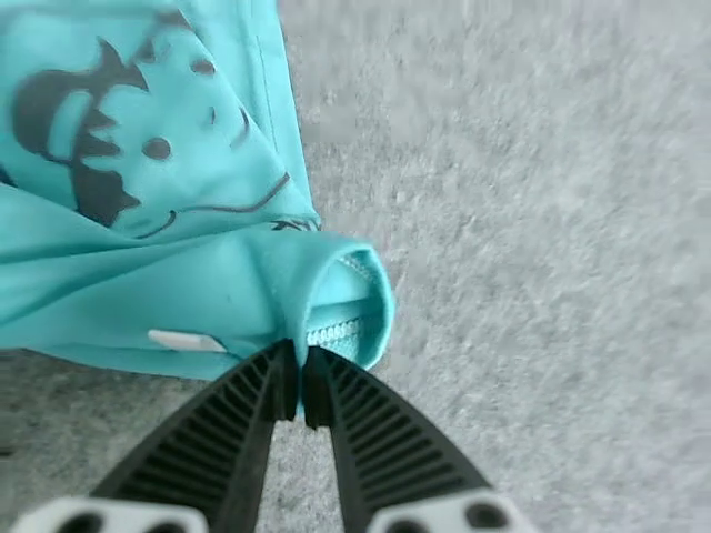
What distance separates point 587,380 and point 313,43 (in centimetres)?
19.3

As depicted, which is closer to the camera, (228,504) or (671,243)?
(228,504)

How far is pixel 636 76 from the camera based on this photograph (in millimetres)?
245

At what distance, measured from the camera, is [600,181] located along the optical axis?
0.229 meters

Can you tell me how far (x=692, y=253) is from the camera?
221 millimetres

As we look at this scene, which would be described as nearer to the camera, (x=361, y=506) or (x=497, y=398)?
(x=361, y=506)

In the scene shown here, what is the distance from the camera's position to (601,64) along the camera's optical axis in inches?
9.68

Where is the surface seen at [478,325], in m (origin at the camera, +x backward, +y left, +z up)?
(-0.209, -0.054, -0.027)

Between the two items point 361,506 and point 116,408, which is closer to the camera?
point 361,506

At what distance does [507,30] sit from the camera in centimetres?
24.9

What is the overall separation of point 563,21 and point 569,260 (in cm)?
12.4

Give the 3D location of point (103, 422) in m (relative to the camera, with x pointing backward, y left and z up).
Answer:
(-0.194, 0.093, -0.062)

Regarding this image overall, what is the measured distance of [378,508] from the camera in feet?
0.265

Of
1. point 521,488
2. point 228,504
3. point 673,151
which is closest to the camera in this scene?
point 228,504

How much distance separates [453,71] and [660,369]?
0.521ft

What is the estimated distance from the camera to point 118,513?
2.79 inches

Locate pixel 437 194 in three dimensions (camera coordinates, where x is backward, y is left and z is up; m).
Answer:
(-0.224, -0.040, 0.030)

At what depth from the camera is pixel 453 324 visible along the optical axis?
0.686ft

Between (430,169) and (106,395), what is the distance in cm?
16.4

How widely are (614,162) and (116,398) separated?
9.30 inches

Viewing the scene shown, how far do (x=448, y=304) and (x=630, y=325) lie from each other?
0.076 meters

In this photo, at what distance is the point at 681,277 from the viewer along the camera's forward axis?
0.716 ft

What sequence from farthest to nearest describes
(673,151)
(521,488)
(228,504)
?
(673,151) → (521,488) → (228,504)
